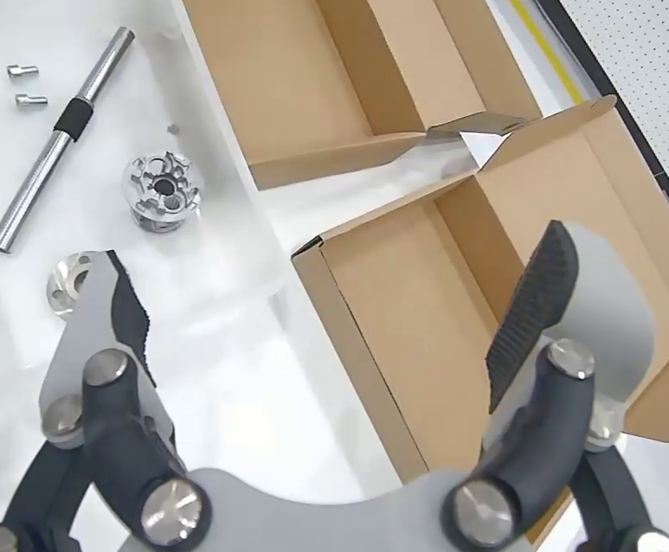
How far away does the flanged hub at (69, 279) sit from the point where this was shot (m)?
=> Roughly 0.310 metres
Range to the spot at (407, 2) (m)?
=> Roughly 0.509 metres
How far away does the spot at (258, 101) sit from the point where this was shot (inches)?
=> Roughly 16.2 inches
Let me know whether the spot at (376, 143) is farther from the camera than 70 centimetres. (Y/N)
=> N
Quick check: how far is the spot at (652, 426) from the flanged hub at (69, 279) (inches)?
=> Roughly 21.4 inches
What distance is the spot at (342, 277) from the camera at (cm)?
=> Roughly 42.5 centimetres
